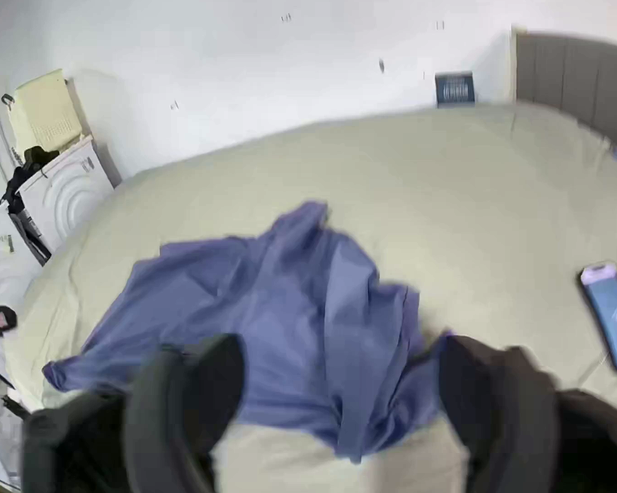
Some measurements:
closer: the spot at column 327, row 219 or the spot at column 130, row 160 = The spot at column 327, row 219.
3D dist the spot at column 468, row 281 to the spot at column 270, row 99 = 1056 mm.
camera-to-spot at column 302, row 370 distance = 210 mm.
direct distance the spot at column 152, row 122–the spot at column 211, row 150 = 389 mm.
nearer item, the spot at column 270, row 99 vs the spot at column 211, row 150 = The spot at column 270, row 99.
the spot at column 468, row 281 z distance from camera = 274 mm.
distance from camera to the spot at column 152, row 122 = 1111 mm.
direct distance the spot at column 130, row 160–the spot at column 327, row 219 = 1464 mm.
